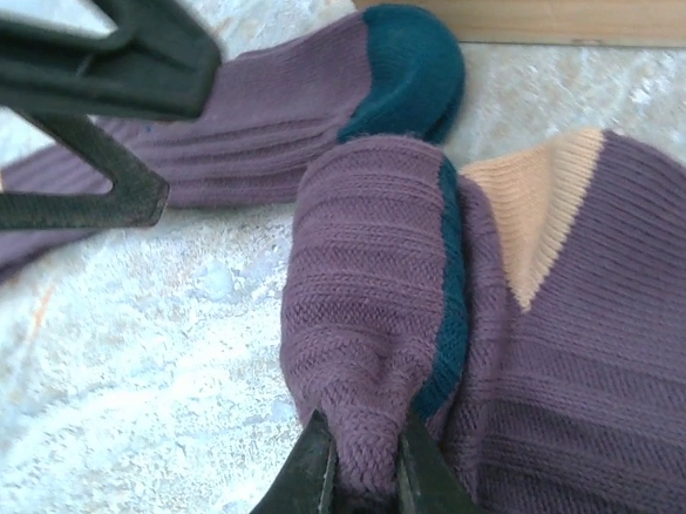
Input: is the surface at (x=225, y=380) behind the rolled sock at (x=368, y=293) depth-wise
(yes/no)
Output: yes
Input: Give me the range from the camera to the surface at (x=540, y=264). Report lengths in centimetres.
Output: 10.1 centimetres
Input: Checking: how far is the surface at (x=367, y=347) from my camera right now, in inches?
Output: 3.5 inches
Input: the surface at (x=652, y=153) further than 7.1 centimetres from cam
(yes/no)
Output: yes
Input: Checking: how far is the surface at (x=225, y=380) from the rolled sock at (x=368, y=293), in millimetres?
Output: 79 millimetres
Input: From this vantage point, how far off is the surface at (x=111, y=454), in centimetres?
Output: 15.9 centimetres
